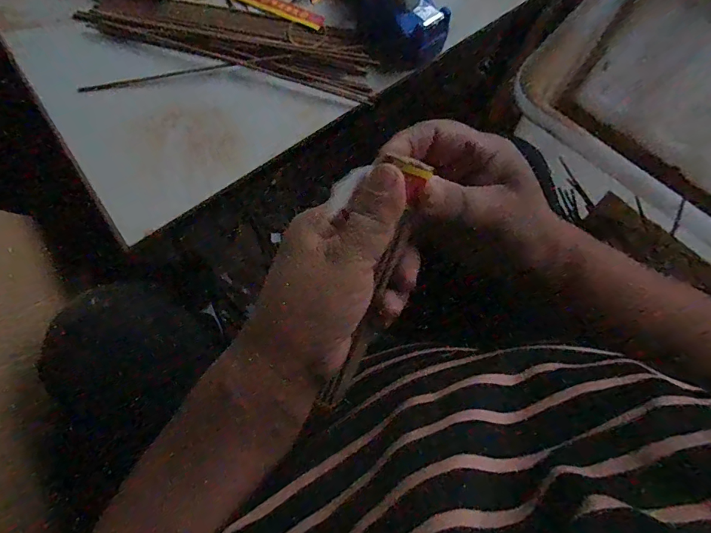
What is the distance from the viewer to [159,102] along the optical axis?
0.424 meters

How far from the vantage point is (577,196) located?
0.653 meters

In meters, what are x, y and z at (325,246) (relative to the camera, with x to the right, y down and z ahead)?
(-0.016, -0.010, 0.193)

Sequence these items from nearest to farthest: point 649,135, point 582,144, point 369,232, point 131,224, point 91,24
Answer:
point 369,232 → point 131,224 → point 91,24 → point 582,144 → point 649,135

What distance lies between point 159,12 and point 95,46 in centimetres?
8.3

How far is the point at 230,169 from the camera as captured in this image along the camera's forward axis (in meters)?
0.421

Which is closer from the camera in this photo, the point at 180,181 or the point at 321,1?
the point at 180,181

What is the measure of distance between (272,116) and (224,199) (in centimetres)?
10.2

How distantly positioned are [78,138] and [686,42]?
3.169 feet

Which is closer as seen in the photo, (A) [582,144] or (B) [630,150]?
(A) [582,144]

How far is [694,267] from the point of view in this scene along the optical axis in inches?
23.72

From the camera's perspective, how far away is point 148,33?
0.434 m

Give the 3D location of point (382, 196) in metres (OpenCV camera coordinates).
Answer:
(0.010, -0.033, 0.192)

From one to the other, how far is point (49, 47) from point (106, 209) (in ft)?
0.707

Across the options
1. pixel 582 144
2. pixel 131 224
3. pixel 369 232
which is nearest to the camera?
pixel 369 232

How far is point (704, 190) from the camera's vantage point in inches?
35.73

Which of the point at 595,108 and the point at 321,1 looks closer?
the point at 321,1

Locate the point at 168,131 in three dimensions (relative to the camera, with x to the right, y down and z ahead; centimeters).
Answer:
(-20.4, -14.8, 42.1)

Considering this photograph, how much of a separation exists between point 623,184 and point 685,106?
0.395m

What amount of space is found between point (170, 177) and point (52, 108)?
0.150 metres

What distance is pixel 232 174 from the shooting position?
1.378 feet

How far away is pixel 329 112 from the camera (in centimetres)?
43.0

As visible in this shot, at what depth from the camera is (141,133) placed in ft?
1.364
